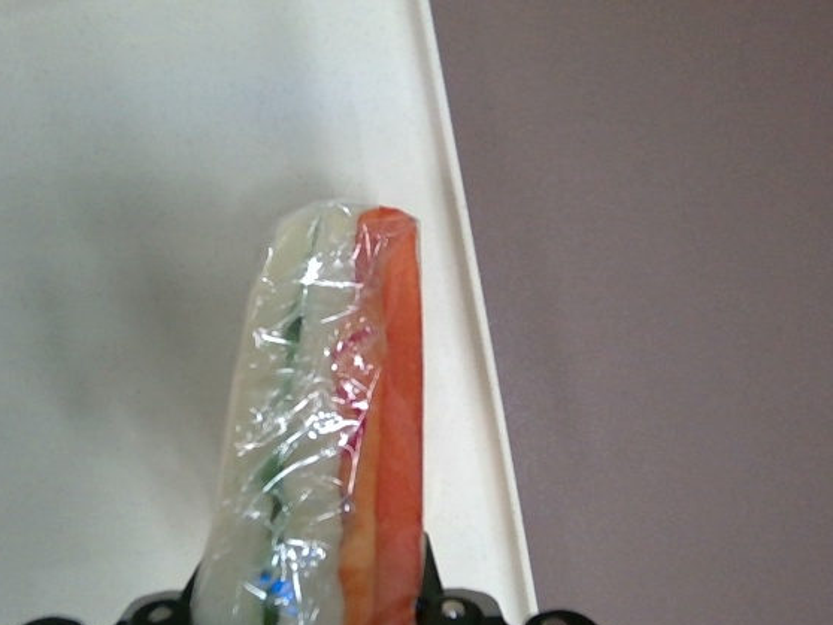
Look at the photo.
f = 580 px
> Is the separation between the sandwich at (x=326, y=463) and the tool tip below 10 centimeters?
yes
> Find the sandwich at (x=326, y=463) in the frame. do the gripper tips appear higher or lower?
lower
